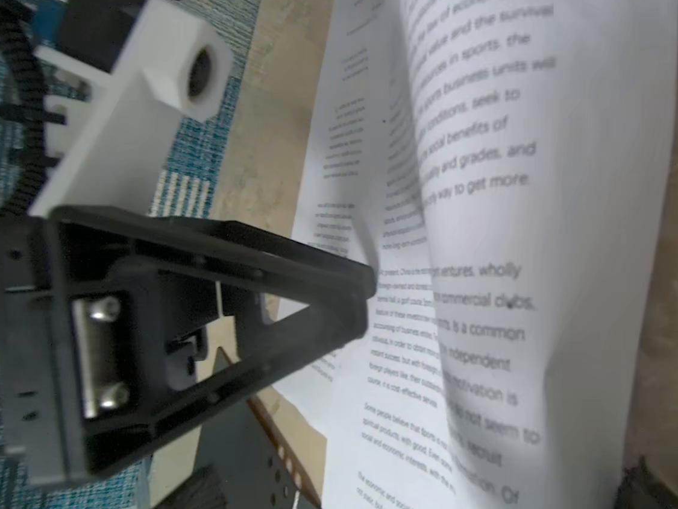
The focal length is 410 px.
### If you stretched a string from point x=152, y=348 straight to point x=63, y=222, how long would it be, in m? Answer in a sentence.
Point x=152, y=348 and point x=63, y=222 sit about 0.038 metres from each other.

### Could you check which is nearer to the camera, point x=3, y=138 or point x=58, y=407? Answer in a sentence.
From the camera's viewpoint, the closer of point x=3, y=138 and point x=58, y=407 is point x=58, y=407.

### Tell me the distance from the camera to point x=182, y=269. Give it in m. Answer in a sentence.
Along the camera's viewing axis, point x=182, y=269 is 0.126 metres out.

### 0.2 metres — is point x=59, y=302 closer than that to the camera?
Yep.

### For the log: distance between point x=182, y=269 and point x=58, y=407, in m? Answer in a sentence.
Point x=58, y=407 lies at a distance from point x=182, y=269 of about 0.044 metres.

### Depth ordering question: point x=63, y=222 in front of point x=403, y=202 relative to the camera?
Yep.

### How far are point x=59, y=302 and point x=403, y=202 from each other, in m? Answer in a sentence.
In the real scene, point x=59, y=302 and point x=403, y=202 are separated by 0.140 metres, point to point.

